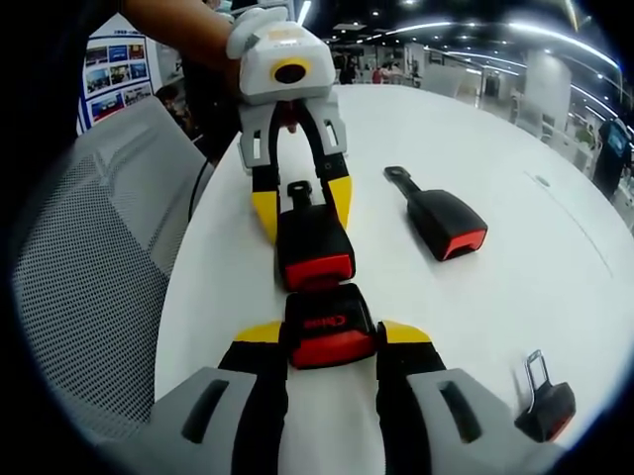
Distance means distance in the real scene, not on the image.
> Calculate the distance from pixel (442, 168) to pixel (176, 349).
Approximately 370mm.
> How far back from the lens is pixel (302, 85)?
Around 133mm.
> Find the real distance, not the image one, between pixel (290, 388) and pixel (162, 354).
Straight line: 105mm.
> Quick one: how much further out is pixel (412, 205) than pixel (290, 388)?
It's 85mm farther away.
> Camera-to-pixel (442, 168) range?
That's 262mm.
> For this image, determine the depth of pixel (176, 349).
Close to 109mm.
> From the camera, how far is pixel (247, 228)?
Estimated at 202mm.
